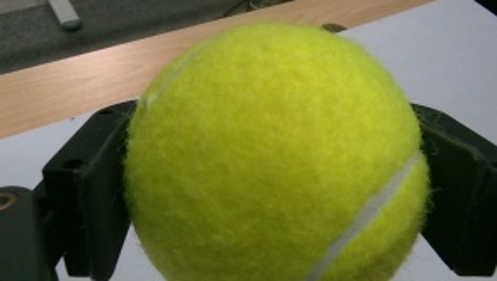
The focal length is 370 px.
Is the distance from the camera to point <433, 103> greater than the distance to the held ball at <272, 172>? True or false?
True.
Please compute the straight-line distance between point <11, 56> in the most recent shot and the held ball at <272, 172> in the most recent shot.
Approx. 1498 mm.
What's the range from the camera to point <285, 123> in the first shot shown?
Approx. 70 mm.
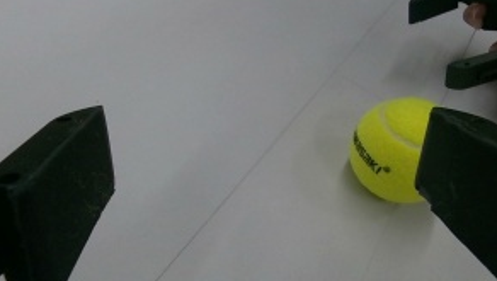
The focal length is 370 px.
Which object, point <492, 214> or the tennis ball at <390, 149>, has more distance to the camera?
The tennis ball at <390, 149>.
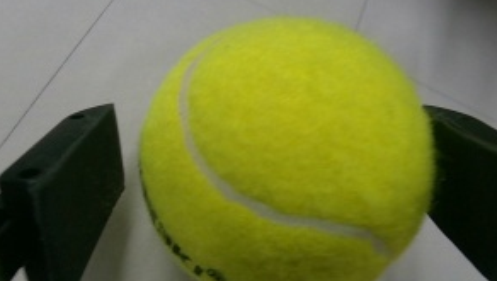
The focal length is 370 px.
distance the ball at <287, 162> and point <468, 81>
Approx. 152 mm.
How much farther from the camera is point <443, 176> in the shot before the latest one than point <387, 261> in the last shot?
26 mm.
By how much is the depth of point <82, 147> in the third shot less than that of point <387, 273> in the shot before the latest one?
141 mm.
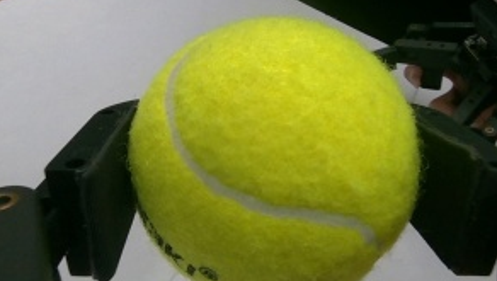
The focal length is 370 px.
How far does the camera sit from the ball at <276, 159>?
Approx. 71 mm.
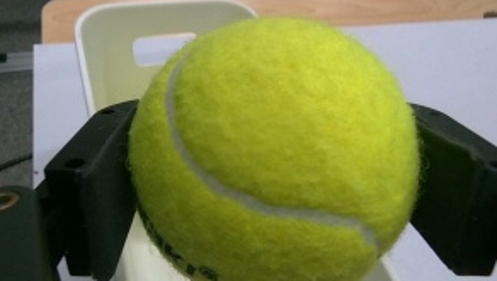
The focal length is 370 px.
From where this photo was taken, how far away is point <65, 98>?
Approx. 279 mm.
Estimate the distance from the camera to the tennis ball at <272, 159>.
Approx. 70 mm.
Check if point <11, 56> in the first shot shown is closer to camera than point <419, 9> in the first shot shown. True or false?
False.
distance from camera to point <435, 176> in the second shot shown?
Approx. 92 mm.
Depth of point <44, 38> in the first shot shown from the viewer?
Approx. 1366 mm.
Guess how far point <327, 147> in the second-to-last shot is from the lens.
Approx. 72 mm.
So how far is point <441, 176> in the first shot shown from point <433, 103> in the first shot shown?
Approx. 363 mm.
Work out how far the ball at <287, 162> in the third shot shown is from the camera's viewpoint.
Approx. 59 mm.
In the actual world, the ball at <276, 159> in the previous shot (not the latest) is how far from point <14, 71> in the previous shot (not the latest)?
Approx. 311 mm.
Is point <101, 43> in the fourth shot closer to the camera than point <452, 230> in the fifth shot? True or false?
False.
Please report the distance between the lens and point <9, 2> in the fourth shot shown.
Approx. 360 mm.
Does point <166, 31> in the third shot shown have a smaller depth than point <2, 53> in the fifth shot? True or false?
True.
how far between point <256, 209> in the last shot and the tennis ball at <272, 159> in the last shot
Approx. 11 mm.
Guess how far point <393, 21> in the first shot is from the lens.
Approx. 505 mm.
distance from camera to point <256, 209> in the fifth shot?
Approx. 71 mm.
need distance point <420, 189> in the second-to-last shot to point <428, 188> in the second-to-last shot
Approx. 3 mm.
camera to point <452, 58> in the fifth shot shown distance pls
Approx. 393 mm.
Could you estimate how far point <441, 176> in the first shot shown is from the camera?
Approx. 89 mm.
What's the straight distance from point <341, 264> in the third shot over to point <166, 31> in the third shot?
Approx. 110 mm.
